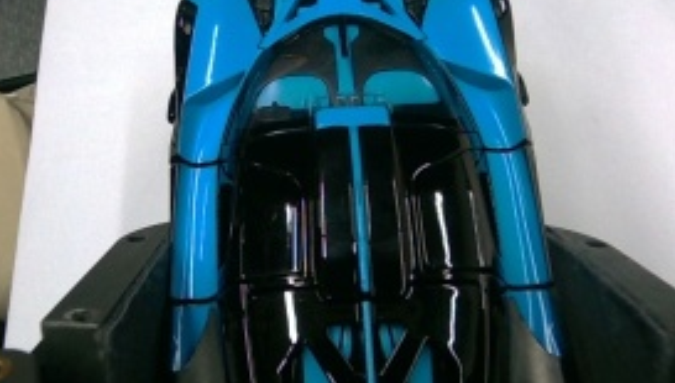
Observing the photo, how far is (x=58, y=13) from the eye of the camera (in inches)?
6.82

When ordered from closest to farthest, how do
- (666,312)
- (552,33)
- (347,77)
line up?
1. (666,312)
2. (347,77)
3. (552,33)

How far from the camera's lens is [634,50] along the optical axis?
0.164 m

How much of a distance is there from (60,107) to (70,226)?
4.0 cm

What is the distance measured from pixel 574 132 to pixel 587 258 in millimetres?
82

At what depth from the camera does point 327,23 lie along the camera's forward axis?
0.090 meters

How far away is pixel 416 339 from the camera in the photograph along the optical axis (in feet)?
0.246

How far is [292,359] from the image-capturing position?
0.074 metres

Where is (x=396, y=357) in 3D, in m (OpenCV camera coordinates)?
(0.008, 0.023, 0.074)

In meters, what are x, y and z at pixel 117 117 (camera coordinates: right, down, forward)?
(-0.065, -0.022, 0.156)

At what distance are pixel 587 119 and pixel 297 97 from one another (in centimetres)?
10.2

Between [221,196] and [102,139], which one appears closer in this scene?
[221,196]

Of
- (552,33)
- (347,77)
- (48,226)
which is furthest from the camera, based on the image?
(552,33)

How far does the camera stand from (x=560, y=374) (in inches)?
2.96

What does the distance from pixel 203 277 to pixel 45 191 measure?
0.092m

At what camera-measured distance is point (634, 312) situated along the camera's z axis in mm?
68

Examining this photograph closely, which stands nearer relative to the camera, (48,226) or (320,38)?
(320,38)

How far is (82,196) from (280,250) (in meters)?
0.091

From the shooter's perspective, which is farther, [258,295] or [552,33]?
[552,33]

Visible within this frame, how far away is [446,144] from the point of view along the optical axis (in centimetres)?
8.4

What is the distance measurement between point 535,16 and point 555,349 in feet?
0.405

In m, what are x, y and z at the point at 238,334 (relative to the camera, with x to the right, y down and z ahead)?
(-0.014, 0.021, 0.075)

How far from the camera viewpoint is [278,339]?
2.93 inches
